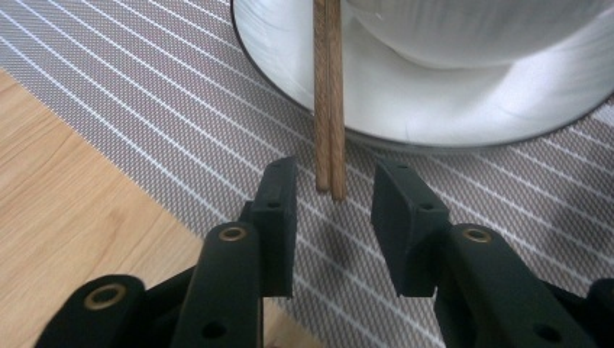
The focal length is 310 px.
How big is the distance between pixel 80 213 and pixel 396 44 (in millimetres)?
152

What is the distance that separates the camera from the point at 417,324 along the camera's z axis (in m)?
0.11

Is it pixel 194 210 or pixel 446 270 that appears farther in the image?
pixel 194 210

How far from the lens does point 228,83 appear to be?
16.4 cm

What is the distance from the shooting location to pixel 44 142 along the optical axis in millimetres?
155

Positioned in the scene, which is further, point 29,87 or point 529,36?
point 29,87

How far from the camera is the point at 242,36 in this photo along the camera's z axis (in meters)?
0.13

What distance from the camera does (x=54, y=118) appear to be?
16.1 centimetres

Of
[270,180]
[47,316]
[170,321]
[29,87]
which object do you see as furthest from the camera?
[29,87]

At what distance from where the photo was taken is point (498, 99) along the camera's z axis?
0.455 ft

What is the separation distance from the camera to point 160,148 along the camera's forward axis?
0.487 feet

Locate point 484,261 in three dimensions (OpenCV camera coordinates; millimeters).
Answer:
(35, 17, 60)

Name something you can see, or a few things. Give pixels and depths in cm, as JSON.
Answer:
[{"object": "white plate", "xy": [464, 109], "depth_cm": 13.9}, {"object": "grey striped placemat", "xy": [145, 93], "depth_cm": 16.4}]

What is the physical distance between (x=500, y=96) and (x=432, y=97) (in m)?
0.03

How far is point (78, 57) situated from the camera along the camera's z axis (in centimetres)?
18.0

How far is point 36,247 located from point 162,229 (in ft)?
0.18

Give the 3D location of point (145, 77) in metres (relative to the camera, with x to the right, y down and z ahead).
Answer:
(-0.087, -0.052, 0.170)

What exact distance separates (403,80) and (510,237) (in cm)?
8.1
